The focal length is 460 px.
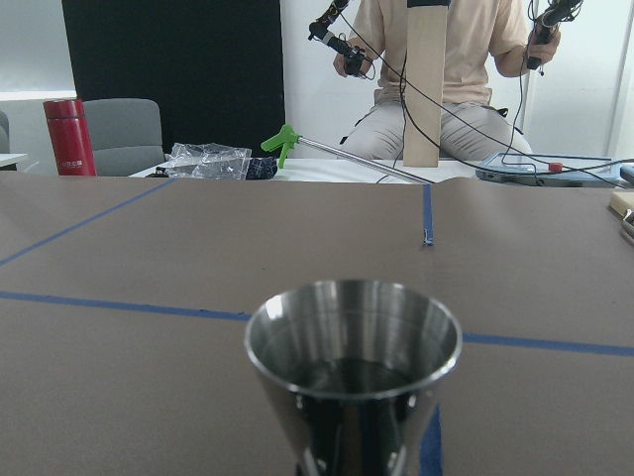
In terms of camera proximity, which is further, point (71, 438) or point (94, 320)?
point (94, 320)

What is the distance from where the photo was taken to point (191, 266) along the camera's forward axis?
16.90 inches

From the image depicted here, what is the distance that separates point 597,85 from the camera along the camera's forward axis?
2262 mm

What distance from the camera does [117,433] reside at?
23.4 centimetres

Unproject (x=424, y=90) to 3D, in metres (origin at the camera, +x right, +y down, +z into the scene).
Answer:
(0.276, -0.387, 1.190)

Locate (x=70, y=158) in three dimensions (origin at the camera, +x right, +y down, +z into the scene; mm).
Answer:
(-448, -150, 836)

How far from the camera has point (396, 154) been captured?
1.462 meters

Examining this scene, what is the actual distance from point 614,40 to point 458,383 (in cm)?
255.3

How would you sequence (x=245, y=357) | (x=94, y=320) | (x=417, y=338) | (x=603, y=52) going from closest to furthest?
(x=417, y=338)
(x=245, y=357)
(x=94, y=320)
(x=603, y=52)

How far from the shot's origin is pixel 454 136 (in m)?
1.546

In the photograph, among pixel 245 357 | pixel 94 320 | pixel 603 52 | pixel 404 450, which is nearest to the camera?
pixel 404 450

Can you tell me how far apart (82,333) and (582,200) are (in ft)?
1.880

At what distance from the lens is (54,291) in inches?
15.37

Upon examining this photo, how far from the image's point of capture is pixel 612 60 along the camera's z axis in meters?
2.208

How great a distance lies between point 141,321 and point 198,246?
0.482ft

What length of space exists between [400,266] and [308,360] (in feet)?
0.834

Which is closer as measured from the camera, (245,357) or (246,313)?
(245,357)

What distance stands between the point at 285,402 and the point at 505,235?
397mm

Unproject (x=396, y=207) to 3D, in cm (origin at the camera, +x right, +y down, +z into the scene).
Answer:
(9.9, -4.1, 57.4)

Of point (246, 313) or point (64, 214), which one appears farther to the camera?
point (64, 214)

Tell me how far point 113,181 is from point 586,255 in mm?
679

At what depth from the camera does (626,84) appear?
2232 mm

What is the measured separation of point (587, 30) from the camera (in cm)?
218.7
